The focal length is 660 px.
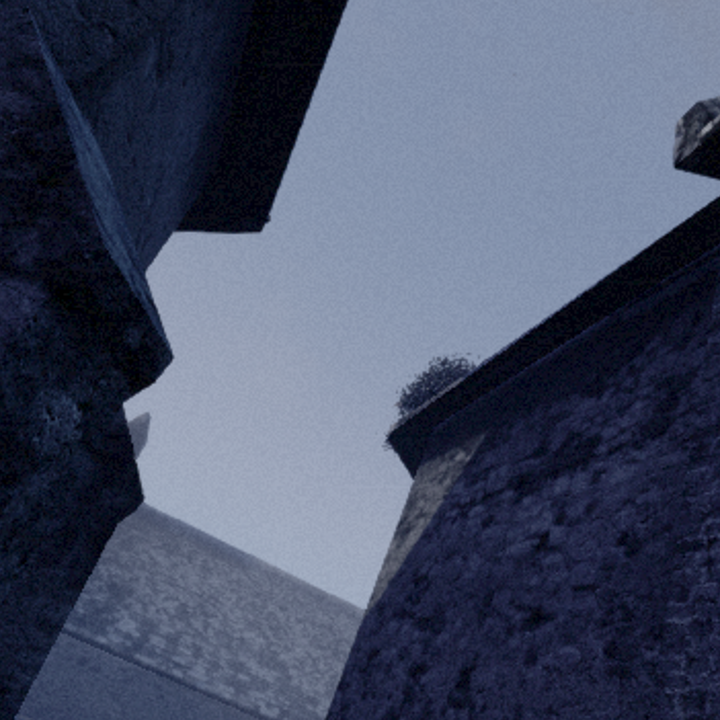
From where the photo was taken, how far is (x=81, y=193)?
7.63 ft

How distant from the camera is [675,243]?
5.05 metres

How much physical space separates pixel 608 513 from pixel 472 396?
149 inches

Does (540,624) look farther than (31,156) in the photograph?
Yes

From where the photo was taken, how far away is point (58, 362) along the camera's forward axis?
225 centimetres

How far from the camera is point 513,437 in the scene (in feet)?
22.8

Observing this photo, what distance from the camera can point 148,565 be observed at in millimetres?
28456

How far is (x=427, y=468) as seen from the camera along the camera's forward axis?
9045 mm

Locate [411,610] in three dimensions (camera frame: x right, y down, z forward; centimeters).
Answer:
(57, 276, 709)

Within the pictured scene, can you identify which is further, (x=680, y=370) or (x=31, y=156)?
(x=680, y=370)

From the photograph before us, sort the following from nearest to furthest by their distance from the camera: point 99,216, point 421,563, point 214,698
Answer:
point 99,216, point 421,563, point 214,698

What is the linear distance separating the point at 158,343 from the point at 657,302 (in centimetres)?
456

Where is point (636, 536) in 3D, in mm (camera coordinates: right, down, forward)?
(1881, 1203, 4372)

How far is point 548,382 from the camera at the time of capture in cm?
687

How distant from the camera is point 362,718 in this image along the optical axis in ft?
22.3

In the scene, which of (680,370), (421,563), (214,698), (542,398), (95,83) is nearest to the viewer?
(95,83)

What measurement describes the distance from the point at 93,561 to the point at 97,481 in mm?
609

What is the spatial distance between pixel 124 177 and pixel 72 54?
3.92ft

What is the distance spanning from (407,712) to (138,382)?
481 cm

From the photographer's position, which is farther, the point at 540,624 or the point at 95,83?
the point at 540,624

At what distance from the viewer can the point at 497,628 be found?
531 cm

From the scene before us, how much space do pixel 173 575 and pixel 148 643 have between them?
4.16m

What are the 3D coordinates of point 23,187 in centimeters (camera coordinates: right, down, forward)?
(-118, -60, 235)
